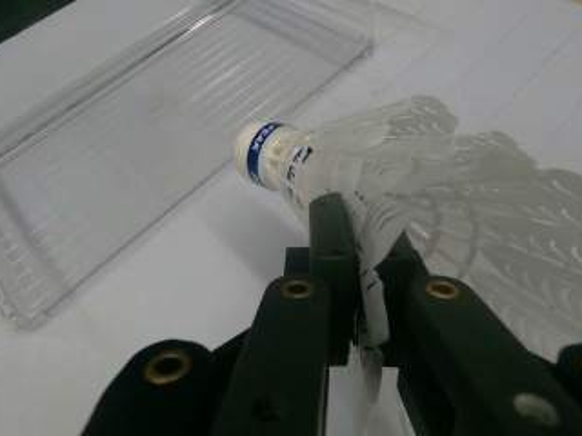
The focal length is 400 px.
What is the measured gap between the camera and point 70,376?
17.5cm

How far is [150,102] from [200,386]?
0.243 m

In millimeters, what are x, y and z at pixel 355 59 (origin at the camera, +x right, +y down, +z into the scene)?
(41, -101, 248)

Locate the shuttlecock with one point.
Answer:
[402,171]

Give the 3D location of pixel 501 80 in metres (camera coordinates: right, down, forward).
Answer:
(0.118, -0.077, 0.214)

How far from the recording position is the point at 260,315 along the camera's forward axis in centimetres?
6.7

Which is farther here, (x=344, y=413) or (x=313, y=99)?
(x=313, y=99)

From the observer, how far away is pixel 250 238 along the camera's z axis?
0.193 m

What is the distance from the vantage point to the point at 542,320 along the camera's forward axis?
0.141 meters

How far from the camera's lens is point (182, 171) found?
22.4 cm

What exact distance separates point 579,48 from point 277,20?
0.194 metres

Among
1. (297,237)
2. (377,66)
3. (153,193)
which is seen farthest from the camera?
(377,66)

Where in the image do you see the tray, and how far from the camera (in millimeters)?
[111,155], 243 millimeters

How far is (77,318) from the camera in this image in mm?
189

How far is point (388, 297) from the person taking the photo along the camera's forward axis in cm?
7.9

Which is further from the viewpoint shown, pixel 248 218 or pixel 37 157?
pixel 37 157

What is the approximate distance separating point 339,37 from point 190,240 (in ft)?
0.553

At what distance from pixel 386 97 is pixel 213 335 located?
0.519ft

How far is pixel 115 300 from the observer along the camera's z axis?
190 millimetres
